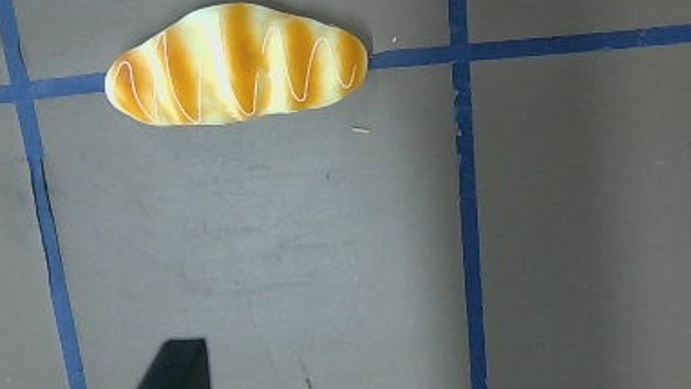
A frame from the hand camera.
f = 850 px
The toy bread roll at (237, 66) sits 11.7 in from the gripper's fingertips.
